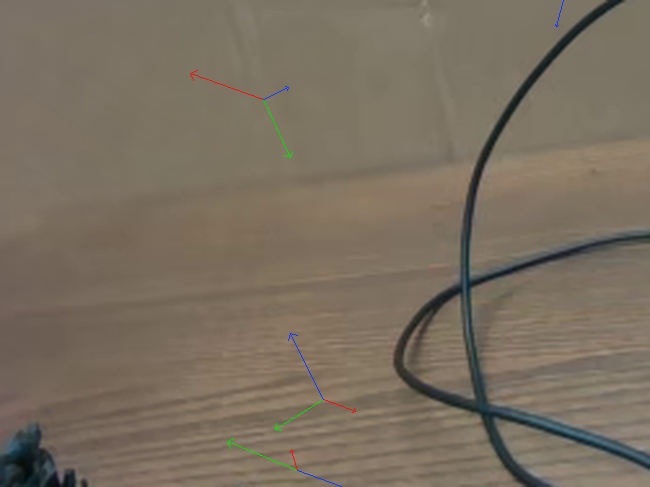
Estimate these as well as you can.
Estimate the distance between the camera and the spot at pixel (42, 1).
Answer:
713 millimetres
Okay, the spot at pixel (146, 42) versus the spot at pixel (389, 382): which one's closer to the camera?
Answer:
The spot at pixel (389, 382)
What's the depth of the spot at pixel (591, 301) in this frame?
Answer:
436 millimetres
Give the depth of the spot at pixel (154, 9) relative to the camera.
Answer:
683 millimetres
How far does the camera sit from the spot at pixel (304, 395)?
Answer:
444 millimetres
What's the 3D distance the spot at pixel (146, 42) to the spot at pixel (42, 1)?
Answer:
89 millimetres
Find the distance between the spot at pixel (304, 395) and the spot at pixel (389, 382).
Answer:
45 millimetres
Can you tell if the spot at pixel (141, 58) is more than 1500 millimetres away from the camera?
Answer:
No
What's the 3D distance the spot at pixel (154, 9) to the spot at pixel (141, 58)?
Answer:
44 millimetres
